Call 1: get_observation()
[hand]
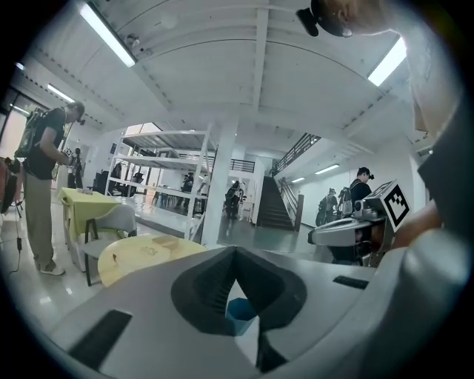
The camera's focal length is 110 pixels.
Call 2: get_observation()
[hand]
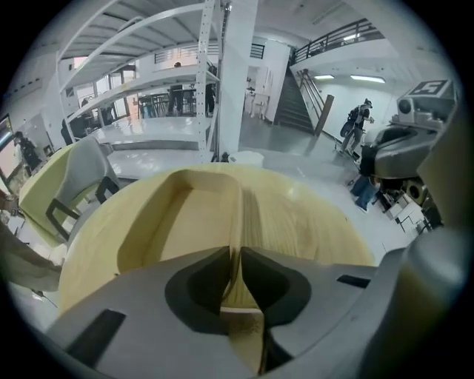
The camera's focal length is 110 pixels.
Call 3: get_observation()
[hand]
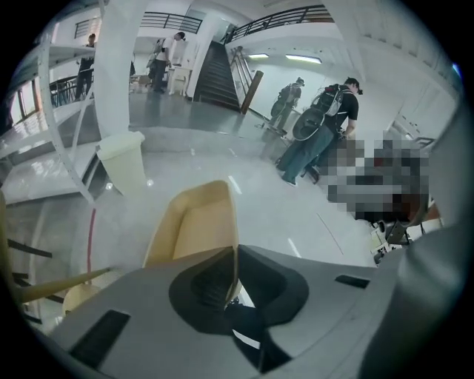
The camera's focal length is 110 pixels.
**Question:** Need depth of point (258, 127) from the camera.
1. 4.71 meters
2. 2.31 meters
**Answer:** 2. 2.31 meters

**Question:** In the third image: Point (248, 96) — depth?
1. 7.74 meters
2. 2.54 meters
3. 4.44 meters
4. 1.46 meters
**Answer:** 2. 2.54 meters

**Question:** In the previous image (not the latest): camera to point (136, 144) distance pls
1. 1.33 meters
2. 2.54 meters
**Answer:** 1. 1.33 meters

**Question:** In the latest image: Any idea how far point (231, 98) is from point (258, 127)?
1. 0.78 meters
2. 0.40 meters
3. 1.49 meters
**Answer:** 3. 1.49 meters

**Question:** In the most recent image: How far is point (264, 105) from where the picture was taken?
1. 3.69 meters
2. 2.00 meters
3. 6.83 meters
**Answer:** 1. 3.69 meters

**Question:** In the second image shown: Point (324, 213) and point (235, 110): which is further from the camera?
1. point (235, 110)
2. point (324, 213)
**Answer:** 1. point (235, 110)

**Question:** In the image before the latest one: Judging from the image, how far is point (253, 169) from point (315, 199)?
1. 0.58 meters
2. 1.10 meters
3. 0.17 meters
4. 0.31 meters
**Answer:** 3. 0.17 meters

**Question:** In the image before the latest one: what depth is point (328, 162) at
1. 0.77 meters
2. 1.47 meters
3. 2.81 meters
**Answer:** 2. 1.47 meters

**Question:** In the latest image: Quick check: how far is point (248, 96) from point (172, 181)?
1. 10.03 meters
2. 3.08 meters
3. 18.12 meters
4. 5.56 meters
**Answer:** 2. 3.08 meters

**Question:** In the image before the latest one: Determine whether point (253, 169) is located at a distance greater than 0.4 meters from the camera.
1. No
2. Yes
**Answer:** 1. No

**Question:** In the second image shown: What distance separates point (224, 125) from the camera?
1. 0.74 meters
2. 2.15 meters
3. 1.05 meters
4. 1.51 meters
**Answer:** 3. 1.05 meters

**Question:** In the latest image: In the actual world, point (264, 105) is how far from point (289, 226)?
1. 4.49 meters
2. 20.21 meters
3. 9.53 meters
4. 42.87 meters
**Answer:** 1. 4.49 meters

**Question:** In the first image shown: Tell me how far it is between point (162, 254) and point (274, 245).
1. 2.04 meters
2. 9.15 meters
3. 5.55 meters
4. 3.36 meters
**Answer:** 1. 2.04 meters

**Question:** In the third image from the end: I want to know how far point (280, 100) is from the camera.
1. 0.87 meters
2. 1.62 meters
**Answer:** 2. 1.62 meters

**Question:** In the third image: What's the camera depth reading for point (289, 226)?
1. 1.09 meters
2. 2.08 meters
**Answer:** 1. 1.09 meters

